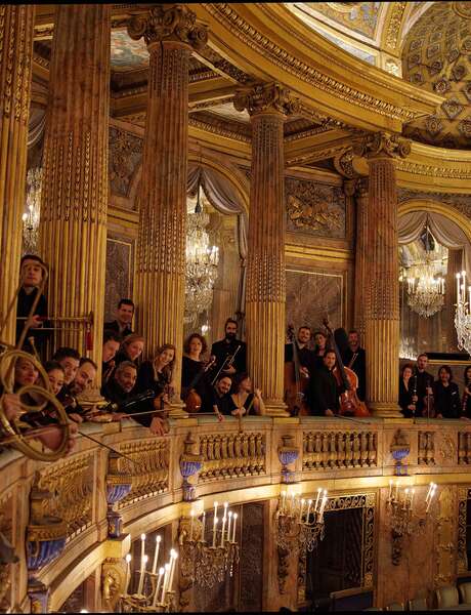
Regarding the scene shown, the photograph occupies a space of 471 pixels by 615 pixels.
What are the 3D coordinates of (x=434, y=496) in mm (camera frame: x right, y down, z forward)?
(3652, 3465, 15773)

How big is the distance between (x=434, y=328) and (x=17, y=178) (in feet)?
55.9

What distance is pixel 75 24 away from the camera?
28.5 feet

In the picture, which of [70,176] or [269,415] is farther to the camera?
[269,415]

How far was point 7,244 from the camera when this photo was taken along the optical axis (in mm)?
6258

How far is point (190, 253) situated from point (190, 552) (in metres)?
7.56

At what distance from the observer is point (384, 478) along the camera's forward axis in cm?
1488

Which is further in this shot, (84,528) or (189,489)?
(189,489)

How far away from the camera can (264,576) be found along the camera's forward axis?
41.9 ft

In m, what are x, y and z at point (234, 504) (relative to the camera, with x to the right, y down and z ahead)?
(-0.01, 2.69, 11.73)

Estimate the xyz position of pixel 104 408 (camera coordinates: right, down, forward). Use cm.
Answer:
(-122, 94, 804)

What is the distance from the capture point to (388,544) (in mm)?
15008

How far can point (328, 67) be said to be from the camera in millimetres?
15008

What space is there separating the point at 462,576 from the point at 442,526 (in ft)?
3.57

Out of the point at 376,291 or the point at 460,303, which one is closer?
the point at 376,291

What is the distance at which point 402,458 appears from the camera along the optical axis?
15.2 metres

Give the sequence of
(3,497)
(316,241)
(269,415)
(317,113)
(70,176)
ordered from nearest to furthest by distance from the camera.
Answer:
1. (3,497)
2. (70,176)
3. (269,415)
4. (317,113)
5. (316,241)

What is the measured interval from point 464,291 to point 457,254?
5.87 ft

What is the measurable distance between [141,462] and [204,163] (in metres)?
10.5

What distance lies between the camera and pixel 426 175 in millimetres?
21047

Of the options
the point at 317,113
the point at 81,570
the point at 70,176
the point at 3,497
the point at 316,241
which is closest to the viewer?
the point at 3,497

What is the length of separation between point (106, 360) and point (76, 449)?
261 cm

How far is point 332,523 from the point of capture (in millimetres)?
15758
